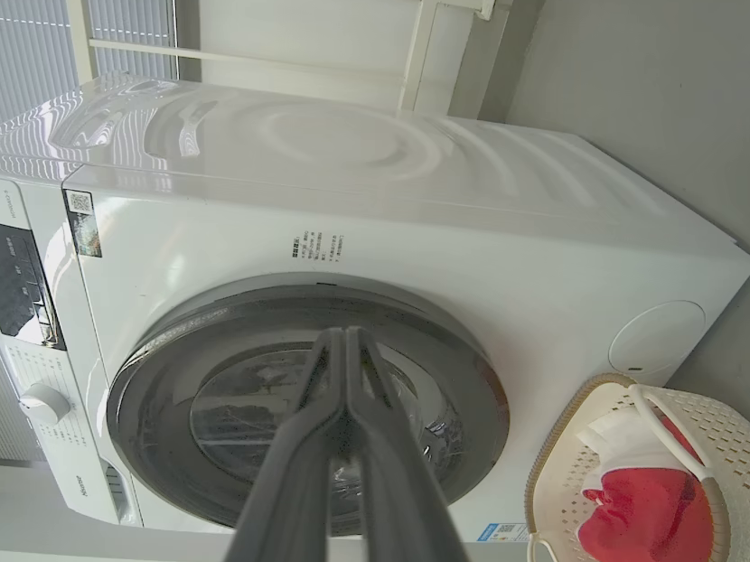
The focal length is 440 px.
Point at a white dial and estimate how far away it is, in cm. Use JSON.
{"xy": [42, 403], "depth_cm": 54.5}
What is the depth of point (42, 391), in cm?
54.5
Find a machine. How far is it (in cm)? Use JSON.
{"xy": [387, 215], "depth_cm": 41.2}
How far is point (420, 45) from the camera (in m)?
1.13
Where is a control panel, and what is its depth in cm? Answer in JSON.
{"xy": [11, 278], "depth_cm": 45.6}
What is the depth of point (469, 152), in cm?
62.6
